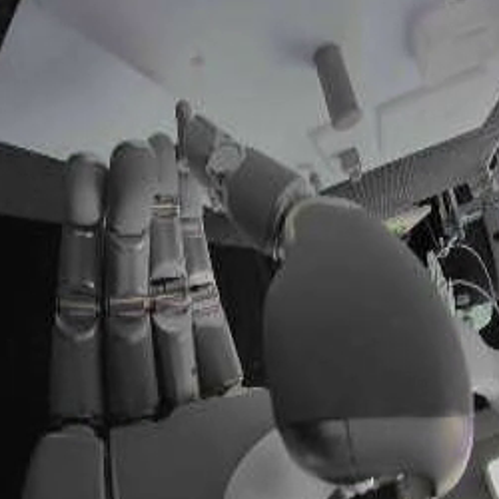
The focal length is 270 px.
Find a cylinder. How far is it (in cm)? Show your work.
Pixel: (334, 78)
Edge pixels: (326, 44), (348, 127)
Span in pixels = √((348 - 326)² + (127 - 44)²) = 86 px
Physical span ≈ 4.3 cm
Depth = focal length × physical span / span in pixels = 270 × 4.3 / 86 = 13.5 cm
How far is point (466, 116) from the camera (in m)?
0.25
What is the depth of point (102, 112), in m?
0.15
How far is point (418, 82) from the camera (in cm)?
18.7
